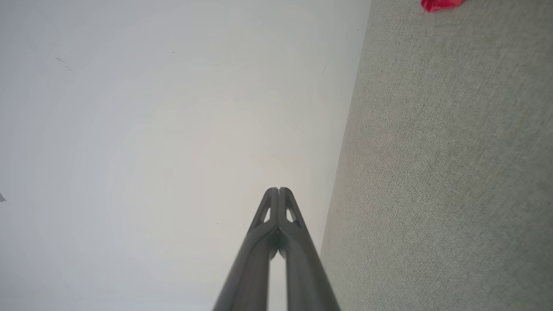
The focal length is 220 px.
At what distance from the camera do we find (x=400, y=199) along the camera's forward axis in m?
0.190

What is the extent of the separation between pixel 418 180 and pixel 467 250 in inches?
2.30

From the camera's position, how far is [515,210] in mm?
105

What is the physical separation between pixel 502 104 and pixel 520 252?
78mm

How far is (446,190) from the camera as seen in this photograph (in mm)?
145

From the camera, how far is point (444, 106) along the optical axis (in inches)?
5.99

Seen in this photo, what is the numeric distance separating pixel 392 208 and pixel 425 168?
0.054 m

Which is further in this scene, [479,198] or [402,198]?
[402,198]

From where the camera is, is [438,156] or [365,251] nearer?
[438,156]

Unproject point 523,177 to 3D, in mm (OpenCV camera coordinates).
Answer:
(123, 11, 103)

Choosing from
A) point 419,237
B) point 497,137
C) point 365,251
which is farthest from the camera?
point 365,251

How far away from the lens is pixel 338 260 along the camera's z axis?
0.339 m

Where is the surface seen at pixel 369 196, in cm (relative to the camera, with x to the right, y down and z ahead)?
(10.6, 4.6, 24.6)

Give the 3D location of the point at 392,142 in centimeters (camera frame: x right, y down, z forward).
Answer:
(11.0, -1.2, 20.8)

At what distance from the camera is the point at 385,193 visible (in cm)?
21.4

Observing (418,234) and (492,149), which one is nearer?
(492,149)

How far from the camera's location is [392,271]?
194mm

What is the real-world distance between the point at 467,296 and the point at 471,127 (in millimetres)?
105

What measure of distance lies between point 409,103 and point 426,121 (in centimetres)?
2.8

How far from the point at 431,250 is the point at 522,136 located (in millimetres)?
95

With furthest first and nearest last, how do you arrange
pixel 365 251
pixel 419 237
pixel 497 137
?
pixel 365 251
pixel 419 237
pixel 497 137

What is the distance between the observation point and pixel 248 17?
1.559ft

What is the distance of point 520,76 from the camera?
4.23 inches
